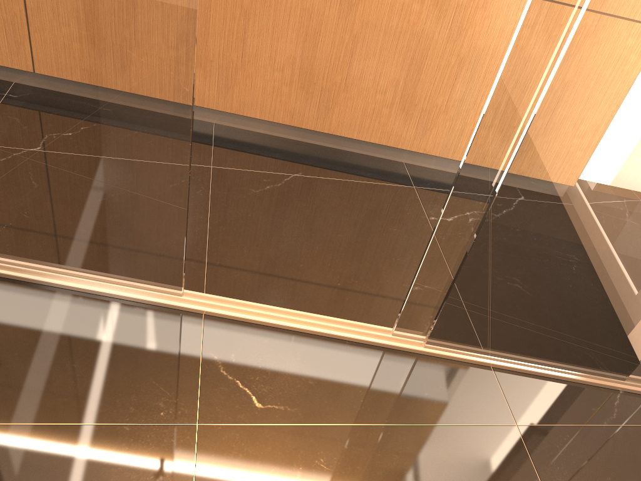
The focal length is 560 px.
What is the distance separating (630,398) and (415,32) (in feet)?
5.62

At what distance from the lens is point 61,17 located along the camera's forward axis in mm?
1332

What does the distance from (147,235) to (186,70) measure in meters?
0.57

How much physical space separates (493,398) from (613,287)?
1.70 feet

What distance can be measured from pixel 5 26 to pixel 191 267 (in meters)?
0.97

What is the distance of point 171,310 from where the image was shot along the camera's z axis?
1862mm

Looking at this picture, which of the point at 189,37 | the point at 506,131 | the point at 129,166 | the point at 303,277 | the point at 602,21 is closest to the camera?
the point at 602,21

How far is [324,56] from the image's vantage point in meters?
2.58

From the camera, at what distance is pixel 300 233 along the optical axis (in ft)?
7.60

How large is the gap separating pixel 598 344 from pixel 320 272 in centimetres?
100

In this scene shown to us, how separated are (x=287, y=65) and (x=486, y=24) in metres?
0.91

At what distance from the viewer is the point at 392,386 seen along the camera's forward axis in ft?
5.91

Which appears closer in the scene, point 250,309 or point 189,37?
point 189,37

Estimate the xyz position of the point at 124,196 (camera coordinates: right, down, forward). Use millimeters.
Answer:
(-582, -129, 1651)

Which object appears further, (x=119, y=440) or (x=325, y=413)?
(x=325, y=413)

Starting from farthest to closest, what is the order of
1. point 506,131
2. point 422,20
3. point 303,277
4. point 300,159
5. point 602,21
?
point 300,159 > point 422,20 > point 303,277 > point 506,131 > point 602,21

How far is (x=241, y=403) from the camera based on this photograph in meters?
1.64

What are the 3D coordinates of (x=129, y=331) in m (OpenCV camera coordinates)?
(-0.61, 0.29, 1.76)

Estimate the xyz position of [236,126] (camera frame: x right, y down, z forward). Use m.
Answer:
(-0.43, -0.59, 2.89)

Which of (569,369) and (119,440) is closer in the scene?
(119,440)

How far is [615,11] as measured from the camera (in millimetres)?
1215

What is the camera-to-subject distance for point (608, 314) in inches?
69.9

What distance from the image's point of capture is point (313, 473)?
1518 mm
